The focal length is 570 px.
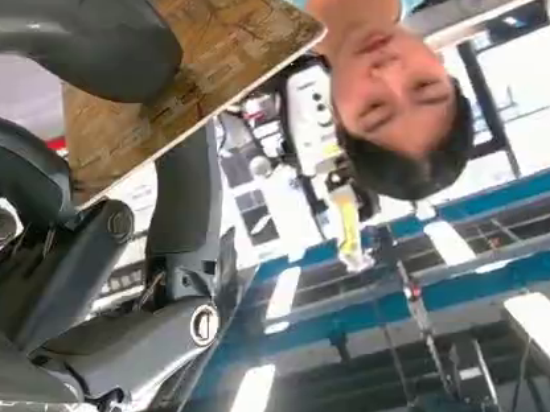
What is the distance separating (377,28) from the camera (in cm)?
74.0

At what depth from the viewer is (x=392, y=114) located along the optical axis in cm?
72.6

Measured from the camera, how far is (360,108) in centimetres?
73.6

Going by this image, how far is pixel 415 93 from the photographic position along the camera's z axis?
2.347ft
